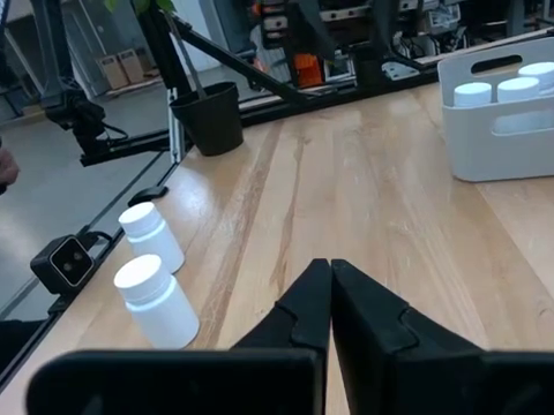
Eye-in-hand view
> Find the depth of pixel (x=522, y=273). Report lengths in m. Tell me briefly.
From where the picture was taken, pixel (x=522, y=273) is about 0.258 meters away.
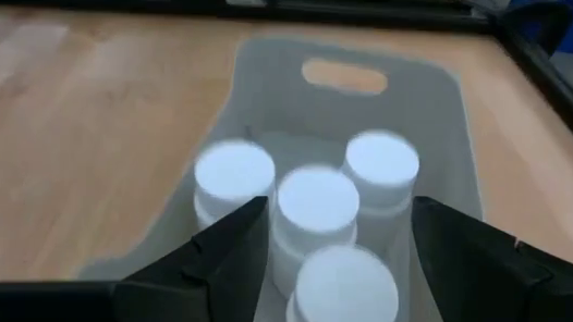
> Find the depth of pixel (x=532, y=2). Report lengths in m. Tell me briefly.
From where the picture was taken, pixel (x=532, y=2) is about 0.384 meters away.
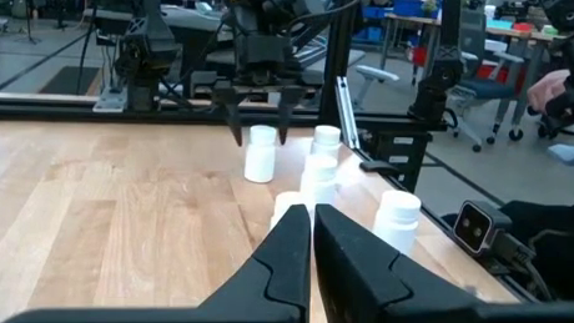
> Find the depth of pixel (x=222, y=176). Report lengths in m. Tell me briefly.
From where the picture was taken, pixel (x=222, y=176) is about 0.552 meters away.
